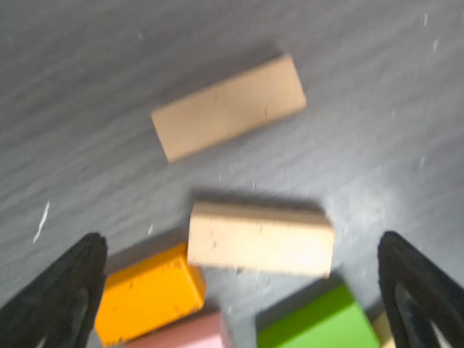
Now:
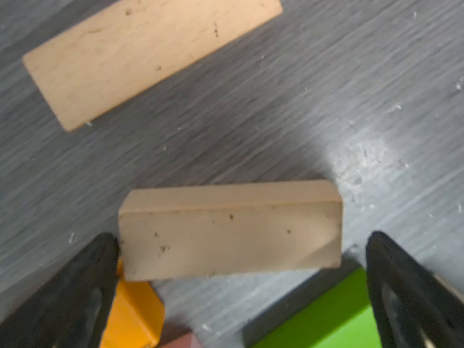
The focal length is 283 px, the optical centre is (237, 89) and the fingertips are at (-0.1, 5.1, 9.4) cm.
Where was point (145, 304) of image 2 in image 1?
[196, 280]
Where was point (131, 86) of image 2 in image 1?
[210, 138]
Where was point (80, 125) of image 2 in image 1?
[176, 158]
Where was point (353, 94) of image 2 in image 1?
[349, 158]
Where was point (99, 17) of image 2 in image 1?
[200, 96]
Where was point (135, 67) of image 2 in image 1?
[215, 127]
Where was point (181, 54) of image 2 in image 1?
[243, 122]
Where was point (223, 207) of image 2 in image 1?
[256, 221]
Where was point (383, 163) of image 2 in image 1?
[365, 208]
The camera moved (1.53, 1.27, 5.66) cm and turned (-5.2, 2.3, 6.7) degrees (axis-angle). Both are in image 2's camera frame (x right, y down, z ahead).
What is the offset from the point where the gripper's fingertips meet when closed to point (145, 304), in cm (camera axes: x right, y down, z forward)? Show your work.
Match in image 1: (196, 280)
Lens distortion: small
Without the rotation = (196, 280) rotated by (5.2, -2.3, -6.7) degrees = (207, 249)
Parallax in x = 207 - 145 = 62 px
Pixels from centre = 207 - 237 = -30 px
Depth = (focal length * move right - pixels from centre * move ahead) / parallax = (283 * 1.53 - (-30) * 5.66) / 62 = (432.99 - (-169.8)) / 62 = 602.79 / 62 = 9.7 cm
Right of the camera: about -3.2 cm
Down from the camera: about 6.9 cm
From the fingertips = (right, down, depth) - fingertips = (-3.2, 6.9, 9.7) - (-0.1, 5.1, 9.4) = (-3.1, 1.8, 0.3) cm
Between the fingers? maybe
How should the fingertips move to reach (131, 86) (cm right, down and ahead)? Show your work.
Match in image 1: (210, 138)
Lens distortion: small
Without the rotation = (210, 138) rotated by (5.2, -2.3, -6.7) degrees = (203, 116)
Parallax in x = 203 - 131 = 72 px
Pixels from centre = 203 - 237 = -34 px
Depth = (focal length * move right - pixels from centre * move ahead) / parallax = (283 * 1.53 - (-34) * 5.66) / 72 = (432.99 - (-192.44)) / 72 = 625.43 / 72 = 8.7 cm
Right of the camera = (x - centre x) * depth / focal length = (131 - 237) * 8.7 / 283 = -3.3 cm
Down from the camera = (y - centre y) * depth / focal length = (86 - 89) * 8.7 / 283 = -0.1 cm
From the fingertips = (right, down, depth) - fingertips = (-3.3, -0.1, 8.7) - (-0.1, 5.1, 9.4) = (-3.2, -5.2, -0.7) cm
Between the fingers? no
